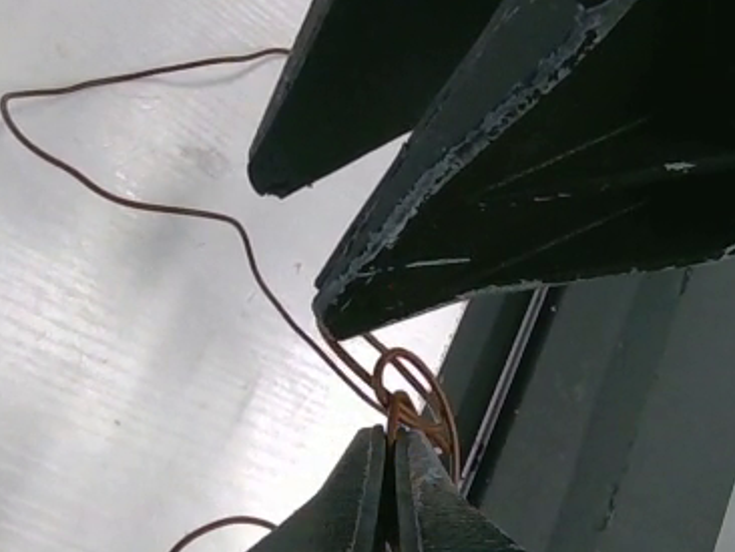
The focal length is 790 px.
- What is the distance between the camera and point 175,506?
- Point 175,506 has a depth from the camera of 26.2 cm.
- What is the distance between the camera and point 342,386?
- Point 342,386 has a depth from the camera of 29.5 cm.
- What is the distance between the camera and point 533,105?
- Point 533,105 has a depth from the camera of 11.1 cm.
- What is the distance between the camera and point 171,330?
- Point 171,330 has a depth from the camera of 27.0 cm.
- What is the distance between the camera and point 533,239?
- Point 533,239 has a depth from the camera of 13.6 cm.
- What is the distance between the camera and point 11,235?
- Point 11,235 has a depth from the camera of 25.3 cm.
